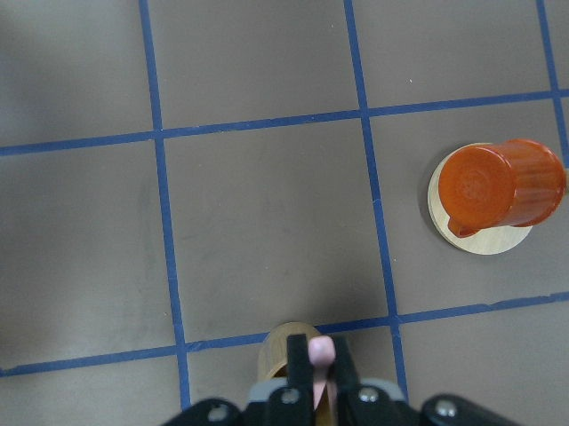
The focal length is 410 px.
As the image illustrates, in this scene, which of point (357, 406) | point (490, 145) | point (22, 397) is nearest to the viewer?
point (357, 406)

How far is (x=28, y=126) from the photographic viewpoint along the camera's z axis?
1.505ft

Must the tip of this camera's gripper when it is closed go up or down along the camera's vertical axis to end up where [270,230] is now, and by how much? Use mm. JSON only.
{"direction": "up", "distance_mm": 38}

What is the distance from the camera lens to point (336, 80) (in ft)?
1.574

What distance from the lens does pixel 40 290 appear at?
44.6 cm

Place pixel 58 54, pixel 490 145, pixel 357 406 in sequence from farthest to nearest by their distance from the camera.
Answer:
1. pixel 58 54
2. pixel 490 145
3. pixel 357 406

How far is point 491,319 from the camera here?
46.9cm

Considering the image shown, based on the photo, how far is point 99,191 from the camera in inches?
17.99

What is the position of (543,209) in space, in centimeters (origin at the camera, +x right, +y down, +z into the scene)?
(20.6, -0.3, 33.0)

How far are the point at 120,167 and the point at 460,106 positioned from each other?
39.7 cm

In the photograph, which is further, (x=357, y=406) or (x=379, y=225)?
(x=379, y=225)

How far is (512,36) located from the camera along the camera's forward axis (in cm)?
49.5

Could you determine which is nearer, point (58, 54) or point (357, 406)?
point (357, 406)

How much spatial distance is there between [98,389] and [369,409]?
426 millimetres

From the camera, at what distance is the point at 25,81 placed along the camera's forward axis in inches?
18.19

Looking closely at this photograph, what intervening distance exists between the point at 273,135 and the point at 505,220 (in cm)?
25.7

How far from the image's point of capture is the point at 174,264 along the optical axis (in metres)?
0.455

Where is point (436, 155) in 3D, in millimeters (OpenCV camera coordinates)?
(174, -67, 479)

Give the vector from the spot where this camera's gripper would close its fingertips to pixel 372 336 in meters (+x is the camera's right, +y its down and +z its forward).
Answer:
(0.084, 0.080, 0.300)

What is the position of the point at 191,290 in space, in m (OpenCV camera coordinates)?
(-0.104, 0.085, 0.454)

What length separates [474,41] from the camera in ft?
1.615

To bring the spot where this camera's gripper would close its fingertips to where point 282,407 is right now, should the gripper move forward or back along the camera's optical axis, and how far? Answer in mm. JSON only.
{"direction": "back", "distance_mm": 52}

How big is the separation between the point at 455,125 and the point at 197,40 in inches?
12.38

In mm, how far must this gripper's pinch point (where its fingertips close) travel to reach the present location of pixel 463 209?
226

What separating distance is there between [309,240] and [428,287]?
14.5 centimetres

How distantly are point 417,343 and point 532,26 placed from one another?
1.326 feet

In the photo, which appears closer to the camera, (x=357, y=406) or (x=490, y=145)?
(x=357, y=406)
